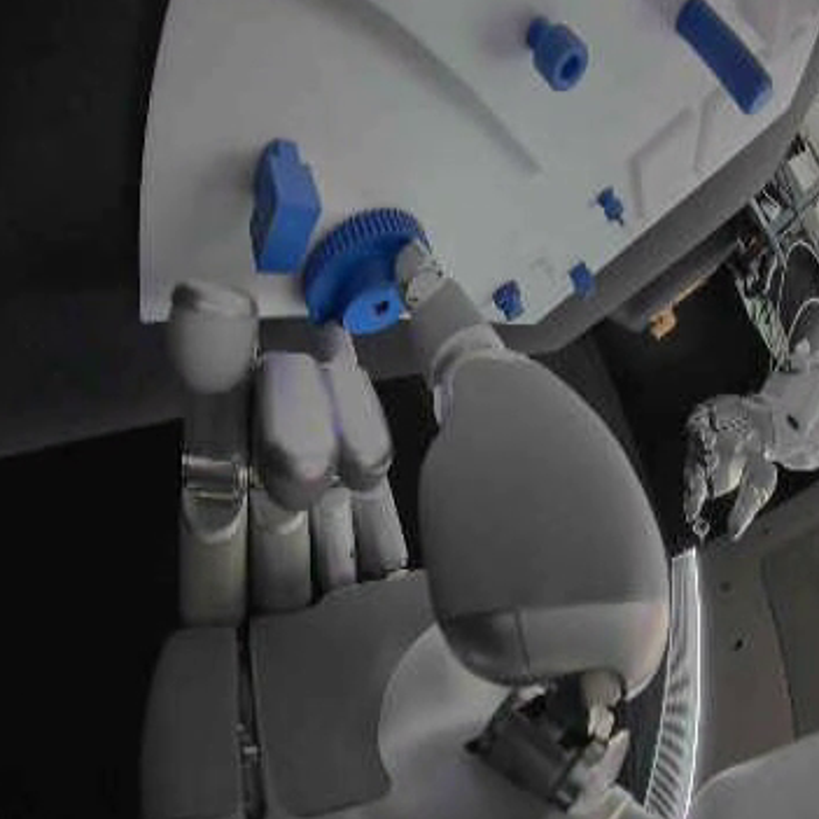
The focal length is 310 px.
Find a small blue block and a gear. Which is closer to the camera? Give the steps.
Small blue block: pixel (285, 206), depth ≈ 6.5 cm
Gear: pixel (351, 269), depth ≈ 12.0 cm
Compare the depths: 6.5 < 12.0
Closer: small blue block
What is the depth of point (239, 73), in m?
0.055
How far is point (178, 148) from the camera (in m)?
0.061
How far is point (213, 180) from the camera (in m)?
0.074
